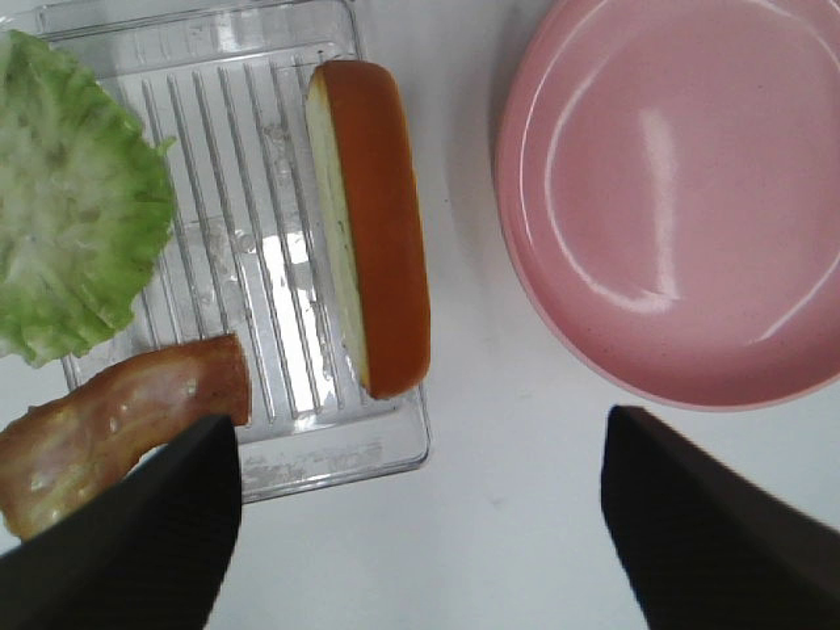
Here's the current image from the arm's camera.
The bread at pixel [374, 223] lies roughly 6cm from the fingertips.
